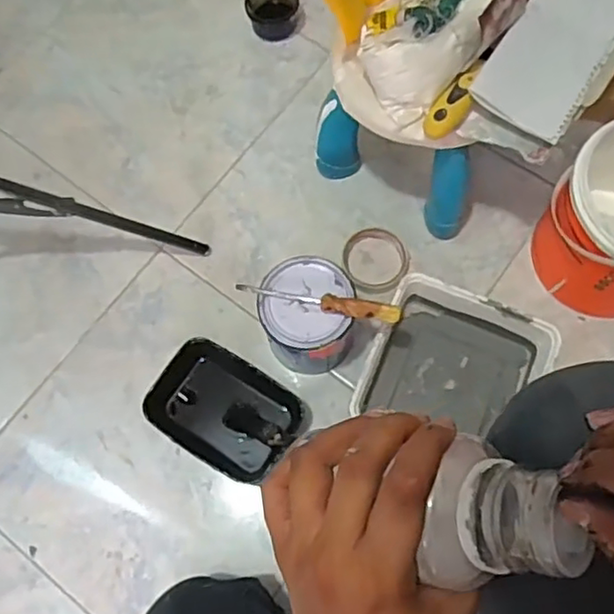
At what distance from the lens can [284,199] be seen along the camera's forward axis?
87.5 centimetres

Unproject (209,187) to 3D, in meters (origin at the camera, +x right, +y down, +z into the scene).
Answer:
(-0.135, -0.165, 0.876)

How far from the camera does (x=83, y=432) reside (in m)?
0.79

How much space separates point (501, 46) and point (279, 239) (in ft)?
1.18

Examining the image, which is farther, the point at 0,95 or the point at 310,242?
the point at 0,95

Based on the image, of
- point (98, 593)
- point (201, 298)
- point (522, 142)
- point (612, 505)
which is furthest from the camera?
point (201, 298)

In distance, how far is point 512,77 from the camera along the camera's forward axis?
2.143ft

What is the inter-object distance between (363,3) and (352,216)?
0.26 meters

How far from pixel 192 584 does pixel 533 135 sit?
0.58 meters

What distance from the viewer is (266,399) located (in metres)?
0.76

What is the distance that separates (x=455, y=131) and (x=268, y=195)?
0.986ft

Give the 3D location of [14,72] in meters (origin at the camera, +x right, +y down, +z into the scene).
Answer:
(-0.447, -0.358, 0.966)

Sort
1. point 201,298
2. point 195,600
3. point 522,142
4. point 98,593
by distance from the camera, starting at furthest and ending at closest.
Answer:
point 201,298
point 98,593
point 522,142
point 195,600

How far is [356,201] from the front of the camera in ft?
2.86

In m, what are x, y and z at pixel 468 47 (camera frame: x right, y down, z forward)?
(0.164, -0.265, 0.643)

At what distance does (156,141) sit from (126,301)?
0.25 meters

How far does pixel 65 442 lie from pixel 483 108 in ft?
2.05

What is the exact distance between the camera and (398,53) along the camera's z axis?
24.60 inches

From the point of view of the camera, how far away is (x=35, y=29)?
3.224 feet

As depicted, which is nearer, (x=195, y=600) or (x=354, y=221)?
(x=195, y=600)

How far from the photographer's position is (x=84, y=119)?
92.9 cm

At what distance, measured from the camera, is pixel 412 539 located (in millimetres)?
281

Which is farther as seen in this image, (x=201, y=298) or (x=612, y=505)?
(x=201, y=298)
